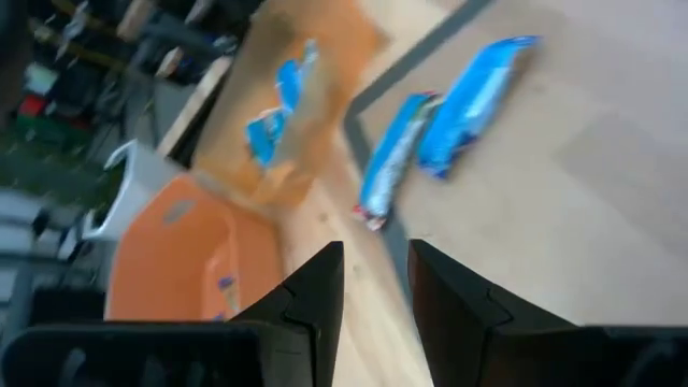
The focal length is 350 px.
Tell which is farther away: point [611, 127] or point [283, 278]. point [283, 278]
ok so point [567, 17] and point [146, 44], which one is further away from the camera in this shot point [146, 44]
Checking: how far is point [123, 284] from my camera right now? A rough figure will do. 42 cm
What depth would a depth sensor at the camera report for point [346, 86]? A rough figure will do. 40 cm
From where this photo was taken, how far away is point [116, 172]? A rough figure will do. 45 cm
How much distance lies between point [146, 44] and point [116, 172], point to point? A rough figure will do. 19 cm
